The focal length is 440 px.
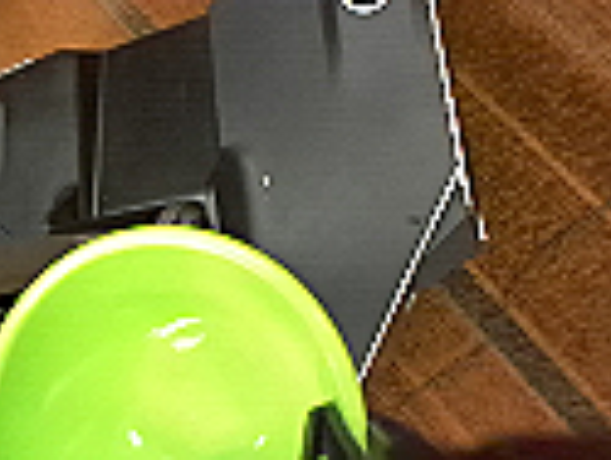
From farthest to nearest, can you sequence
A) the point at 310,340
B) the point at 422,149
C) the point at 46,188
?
the point at 46,188 → the point at 422,149 → the point at 310,340

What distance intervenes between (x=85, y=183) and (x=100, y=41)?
49.7 cm

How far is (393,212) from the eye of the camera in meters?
0.407

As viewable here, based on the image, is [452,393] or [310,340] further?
[452,393]

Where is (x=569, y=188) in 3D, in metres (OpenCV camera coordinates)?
(0.372, -0.059, 0.650)

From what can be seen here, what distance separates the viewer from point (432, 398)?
2.270ft

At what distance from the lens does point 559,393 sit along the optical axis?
2.141 ft

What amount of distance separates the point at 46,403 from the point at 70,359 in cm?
1.7

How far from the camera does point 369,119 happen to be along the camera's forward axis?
0.426m

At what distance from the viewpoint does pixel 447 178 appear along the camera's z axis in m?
0.400

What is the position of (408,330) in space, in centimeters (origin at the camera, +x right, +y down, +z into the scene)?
(16.0, 15.7, 70.4)

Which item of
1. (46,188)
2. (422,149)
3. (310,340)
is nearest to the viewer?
(310,340)

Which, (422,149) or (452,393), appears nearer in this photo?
(422,149)

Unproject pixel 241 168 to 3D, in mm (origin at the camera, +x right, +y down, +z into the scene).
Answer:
(-66, -63, 450)

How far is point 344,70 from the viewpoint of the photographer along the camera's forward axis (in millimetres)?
435

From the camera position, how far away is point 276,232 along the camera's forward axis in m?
0.425

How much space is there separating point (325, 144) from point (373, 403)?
47.2 cm

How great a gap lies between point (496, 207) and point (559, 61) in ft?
0.737

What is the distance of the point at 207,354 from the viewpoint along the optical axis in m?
0.167

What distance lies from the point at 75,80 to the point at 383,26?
0.391 meters

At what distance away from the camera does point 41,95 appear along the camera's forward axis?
562mm

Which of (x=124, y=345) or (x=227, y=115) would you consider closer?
(x=124, y=345)
